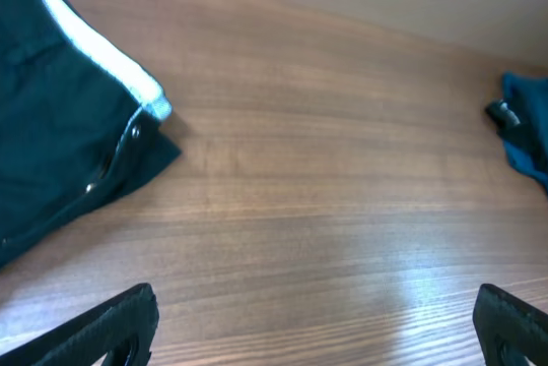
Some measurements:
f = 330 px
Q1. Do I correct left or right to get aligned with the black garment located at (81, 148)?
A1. left

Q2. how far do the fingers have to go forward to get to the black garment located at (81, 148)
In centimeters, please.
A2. around 17.4 centimetres

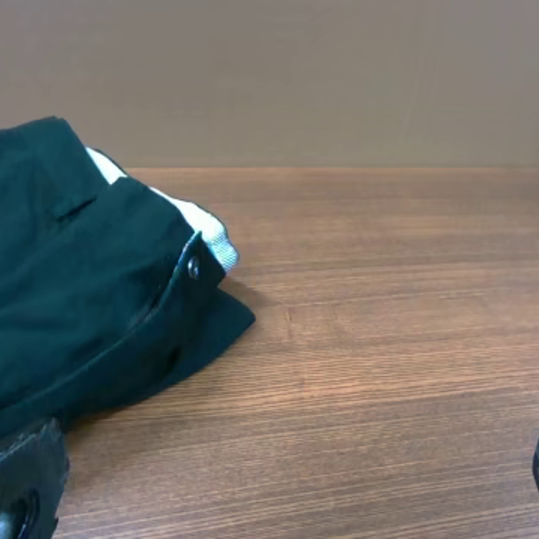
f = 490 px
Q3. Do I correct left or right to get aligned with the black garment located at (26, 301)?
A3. left

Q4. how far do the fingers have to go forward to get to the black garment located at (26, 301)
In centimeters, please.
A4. around 15.7 centimetres

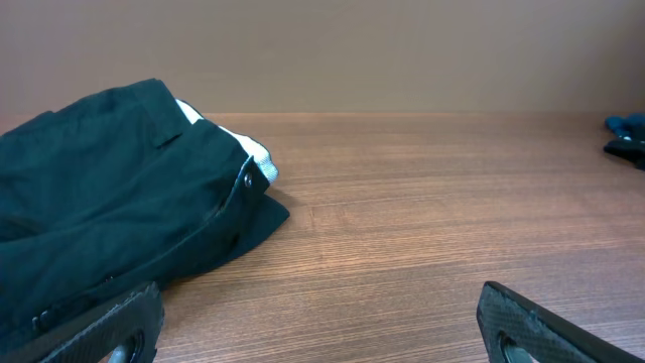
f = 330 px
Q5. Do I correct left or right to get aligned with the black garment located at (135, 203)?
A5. left

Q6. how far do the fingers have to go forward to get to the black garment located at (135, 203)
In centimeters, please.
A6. around 15.6 centimetres

